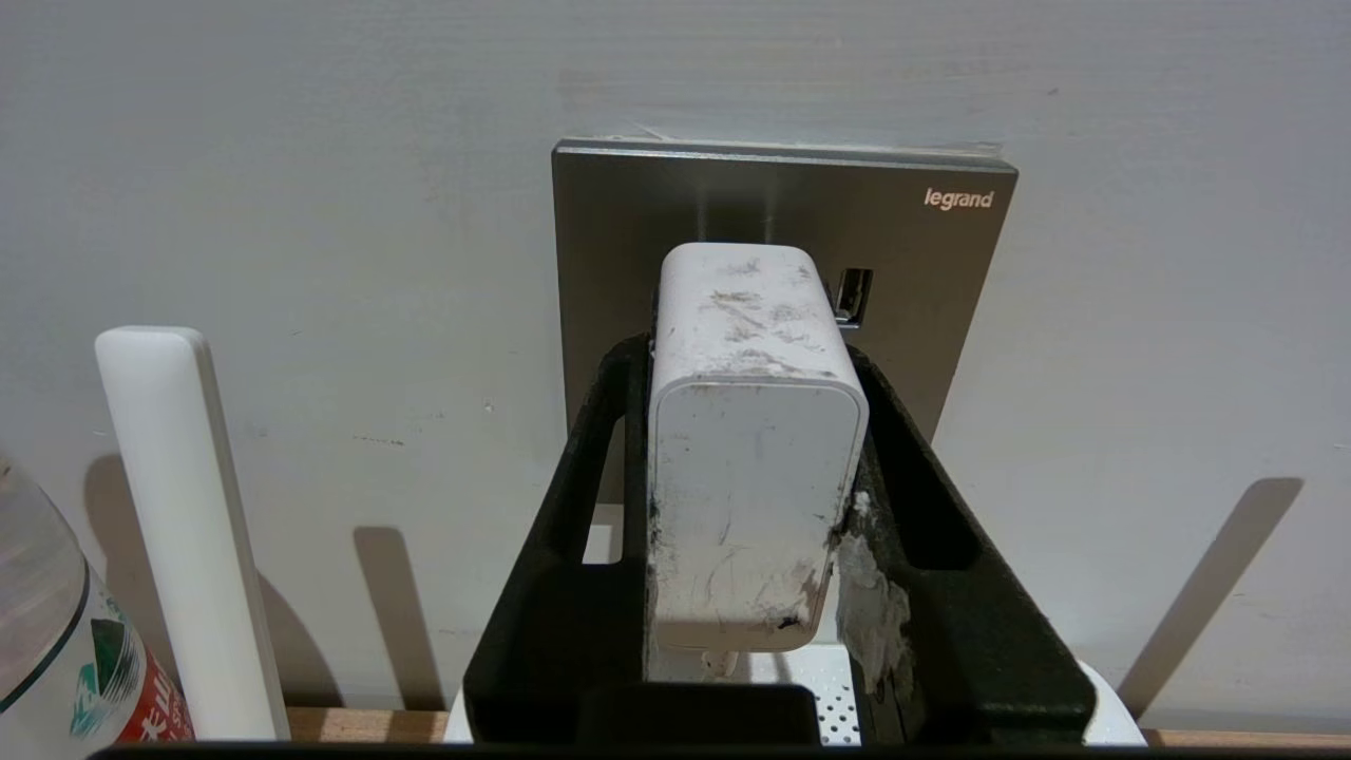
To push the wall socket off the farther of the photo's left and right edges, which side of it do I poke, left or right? right
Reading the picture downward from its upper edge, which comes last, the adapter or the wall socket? the adapter
